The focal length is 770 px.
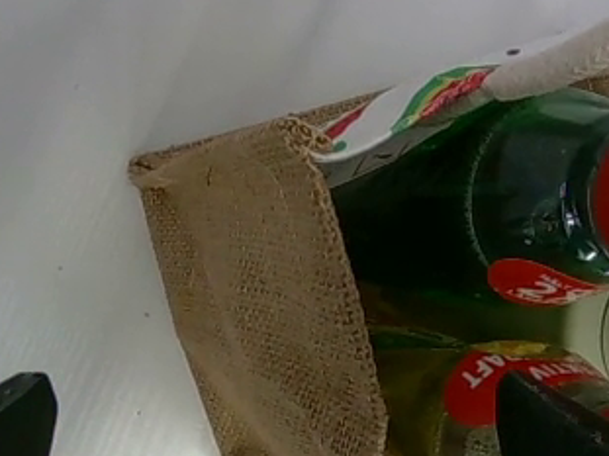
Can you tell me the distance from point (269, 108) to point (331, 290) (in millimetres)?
167

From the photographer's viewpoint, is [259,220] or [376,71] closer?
[259,220]

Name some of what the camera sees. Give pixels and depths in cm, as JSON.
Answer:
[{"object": "burlap side wall", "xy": [284, 329], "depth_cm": 19.3}, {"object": "yellow bottle", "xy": [468, 427], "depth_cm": 15.9}]

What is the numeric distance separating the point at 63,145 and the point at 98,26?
46 millimetres

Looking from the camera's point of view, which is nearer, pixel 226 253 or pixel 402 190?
pixel 402 190

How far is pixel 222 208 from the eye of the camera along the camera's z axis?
0.688ft

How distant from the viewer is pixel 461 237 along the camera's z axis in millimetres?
171

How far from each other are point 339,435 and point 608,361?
0.294 feet

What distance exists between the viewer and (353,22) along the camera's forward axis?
1.068ft

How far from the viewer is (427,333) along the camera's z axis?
206 mm

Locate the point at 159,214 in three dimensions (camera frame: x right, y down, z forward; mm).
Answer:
(-54, -5, 281)

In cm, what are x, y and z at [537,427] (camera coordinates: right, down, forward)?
(3.8, 3.2, 12.3)

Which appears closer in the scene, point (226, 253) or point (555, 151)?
point (555, 151)

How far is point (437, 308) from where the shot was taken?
0.640ft

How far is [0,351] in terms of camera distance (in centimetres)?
27.4

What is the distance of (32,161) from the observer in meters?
0.278

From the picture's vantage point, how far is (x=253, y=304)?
8.17 inches

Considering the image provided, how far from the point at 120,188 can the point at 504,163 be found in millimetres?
167
